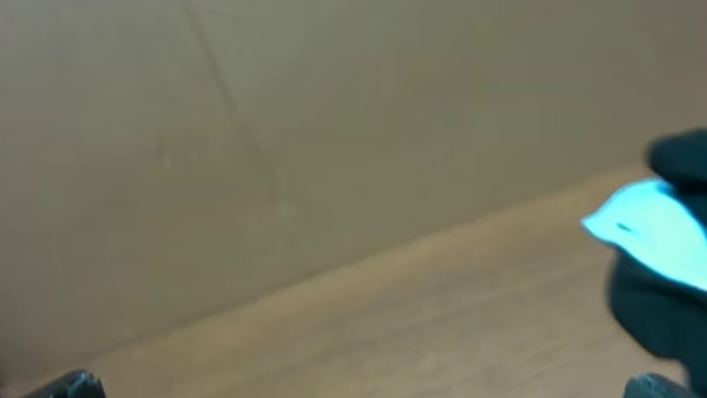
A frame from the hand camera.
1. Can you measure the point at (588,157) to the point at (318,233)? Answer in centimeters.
35.7 centimeters
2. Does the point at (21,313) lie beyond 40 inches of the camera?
no
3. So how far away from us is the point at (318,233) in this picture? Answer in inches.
27.9 inches
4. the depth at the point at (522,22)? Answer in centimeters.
61.5 centimeters
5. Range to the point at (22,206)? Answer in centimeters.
65.9 centimeters
